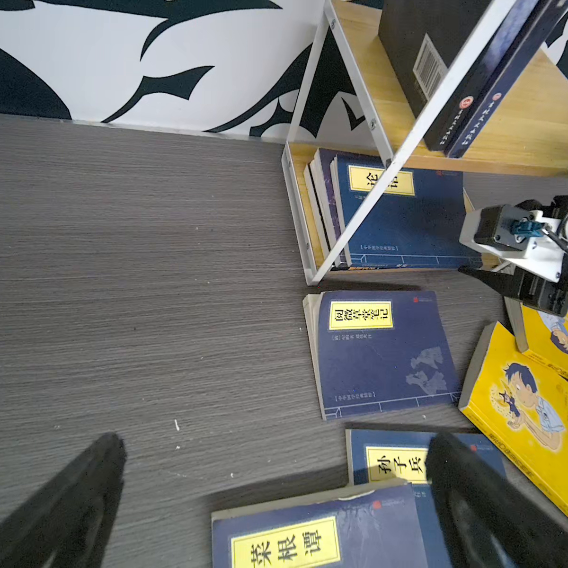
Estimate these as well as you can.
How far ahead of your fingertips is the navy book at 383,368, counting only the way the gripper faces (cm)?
Still 22.0 cm.
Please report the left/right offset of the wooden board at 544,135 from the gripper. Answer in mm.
Best guess: 257 mm to the right.
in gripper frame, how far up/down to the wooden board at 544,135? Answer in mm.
Move 61 mm up.
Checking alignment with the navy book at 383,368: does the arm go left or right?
Right.
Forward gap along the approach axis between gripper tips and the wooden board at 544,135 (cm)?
It's 25.4 cm.
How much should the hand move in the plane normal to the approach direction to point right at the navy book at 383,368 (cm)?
Shift 13.1 cm to the right and 17.1 cm down.
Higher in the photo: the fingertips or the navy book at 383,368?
The navy book at 383,368 is higher in the photo.
